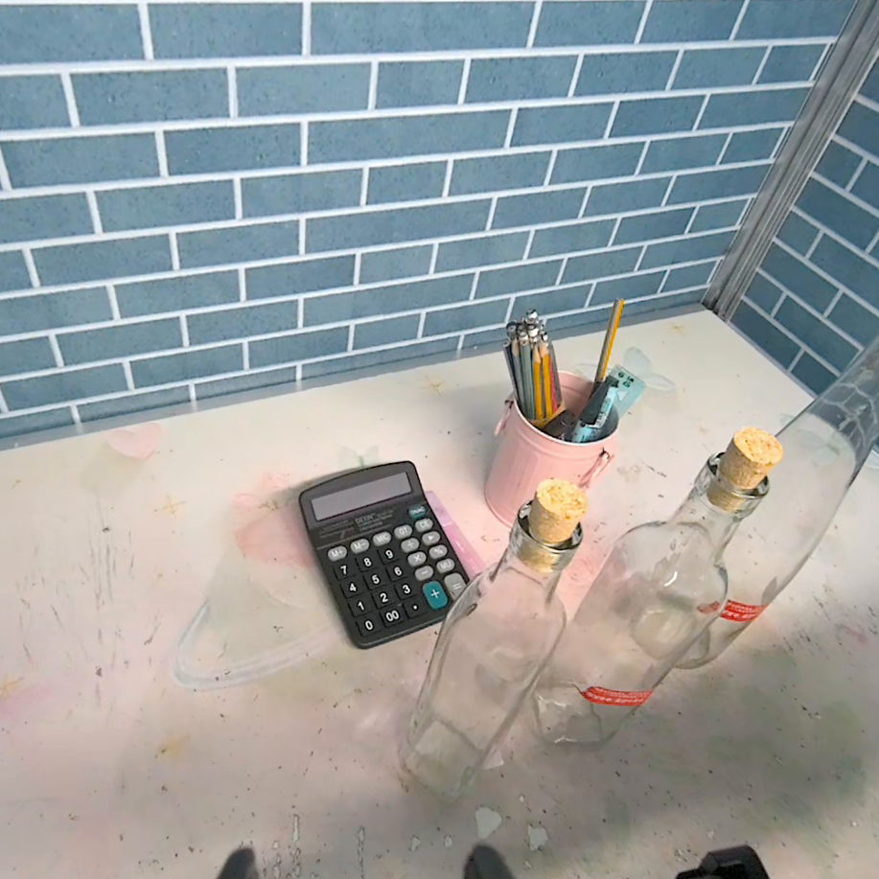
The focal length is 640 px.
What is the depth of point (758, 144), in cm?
77.6
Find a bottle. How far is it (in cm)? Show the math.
Position in the image: (501, 628)
Opposite edges: (451, 610), (544, 660)
Apparent size = √((544 − 451)² + (660 − 610)²) = 106 px
True size ≈ 5.2 cm
Depth = focal length × true size ÷ apparent size = 640 × 5.2 ÷ 106 = 31.4 cm
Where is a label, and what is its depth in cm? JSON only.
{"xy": [604, 696], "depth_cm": 42.4}
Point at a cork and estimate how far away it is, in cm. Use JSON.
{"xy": [559, 504], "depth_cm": 27.6}
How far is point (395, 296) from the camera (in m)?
0.721
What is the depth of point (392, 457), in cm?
67.2
